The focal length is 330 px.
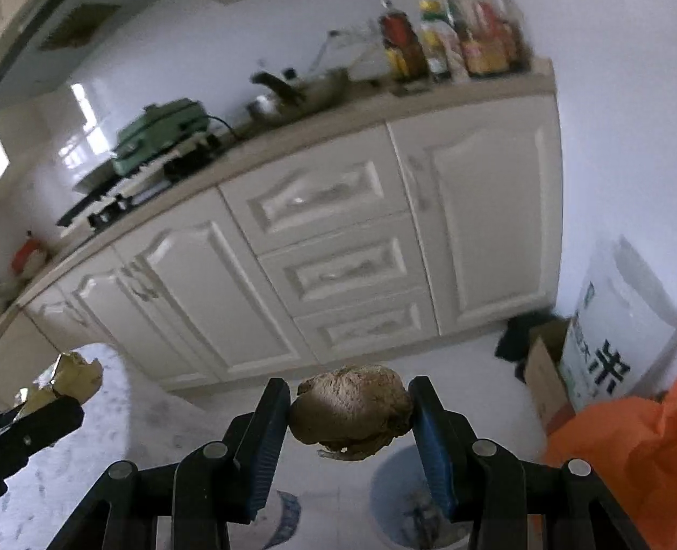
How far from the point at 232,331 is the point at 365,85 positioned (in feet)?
3.017

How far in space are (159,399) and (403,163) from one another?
0.634 metres

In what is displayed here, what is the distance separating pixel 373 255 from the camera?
0.834 metres

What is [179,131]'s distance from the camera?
31.32 inches

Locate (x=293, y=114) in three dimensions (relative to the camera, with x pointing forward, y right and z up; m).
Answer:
(0.792, -0.117, 0.421)

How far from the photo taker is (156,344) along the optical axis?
3.473ft

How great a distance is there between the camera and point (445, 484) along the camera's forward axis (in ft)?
0.216

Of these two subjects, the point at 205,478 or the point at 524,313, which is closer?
the point at 205,478

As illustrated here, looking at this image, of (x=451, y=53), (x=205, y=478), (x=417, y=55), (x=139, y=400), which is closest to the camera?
(x=205, y=478)

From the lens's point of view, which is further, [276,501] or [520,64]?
[520,64]

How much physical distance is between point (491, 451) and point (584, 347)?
2.150 ft

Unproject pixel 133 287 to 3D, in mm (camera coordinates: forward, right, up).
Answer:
(900, -644, -27)

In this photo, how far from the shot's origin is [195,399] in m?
1.268

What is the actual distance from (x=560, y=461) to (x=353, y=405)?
19.61 inches

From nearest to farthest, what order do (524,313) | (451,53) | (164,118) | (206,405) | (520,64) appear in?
(520,64)
(451,53)
(164,118)
(524,313)
(206,405)

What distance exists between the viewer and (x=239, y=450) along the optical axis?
7.6 centimetres

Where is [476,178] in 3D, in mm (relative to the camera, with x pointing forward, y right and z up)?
(699, 315, 228)

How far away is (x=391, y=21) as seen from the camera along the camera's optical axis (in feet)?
2.536

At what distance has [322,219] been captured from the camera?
2.547 feet

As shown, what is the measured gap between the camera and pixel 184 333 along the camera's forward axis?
1021 mm

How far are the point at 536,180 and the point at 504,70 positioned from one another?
0.923ft

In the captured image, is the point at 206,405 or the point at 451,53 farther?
the point at 206,405

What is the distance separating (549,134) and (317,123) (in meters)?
0.534
